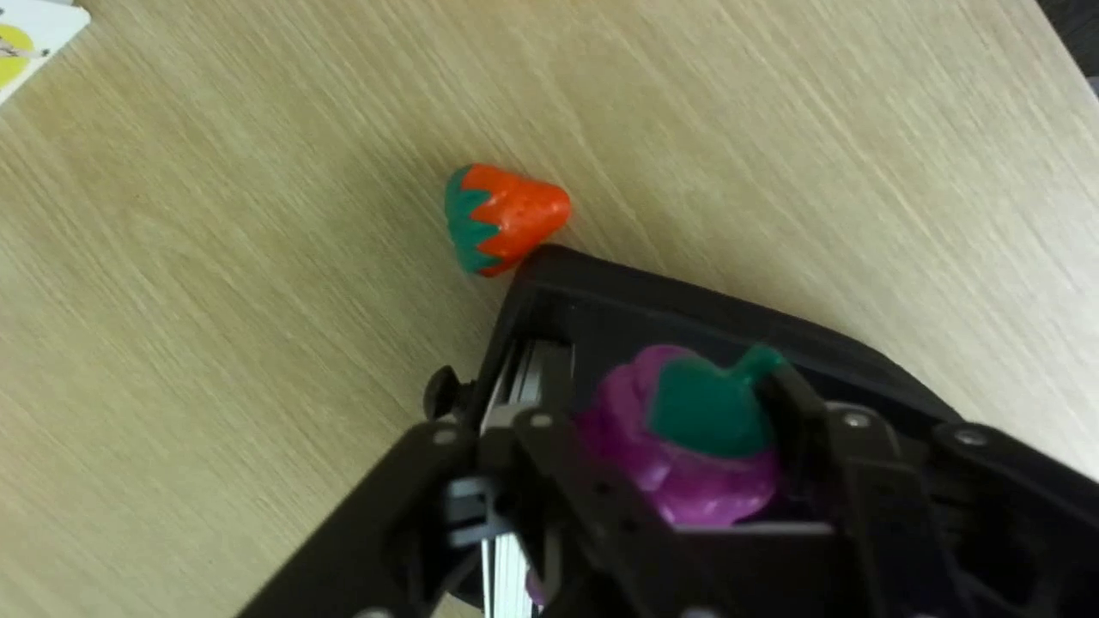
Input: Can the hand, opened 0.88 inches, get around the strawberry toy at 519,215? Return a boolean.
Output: false
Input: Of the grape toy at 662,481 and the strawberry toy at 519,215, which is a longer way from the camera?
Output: strawberry toy
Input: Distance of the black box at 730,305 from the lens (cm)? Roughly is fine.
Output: 26
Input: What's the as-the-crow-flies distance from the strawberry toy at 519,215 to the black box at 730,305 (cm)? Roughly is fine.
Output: 10
